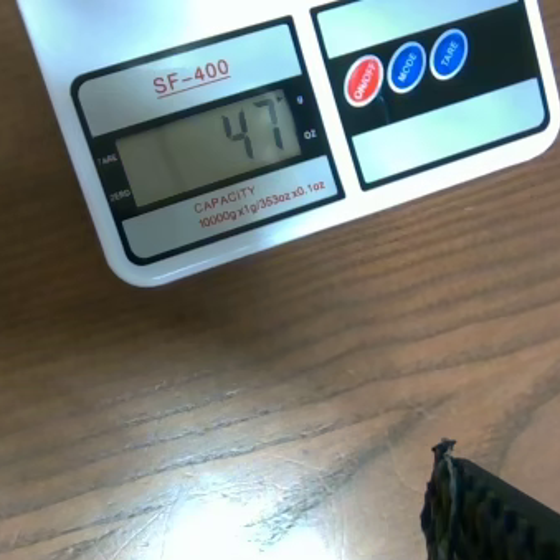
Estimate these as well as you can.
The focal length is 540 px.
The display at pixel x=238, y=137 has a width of 19 mm.
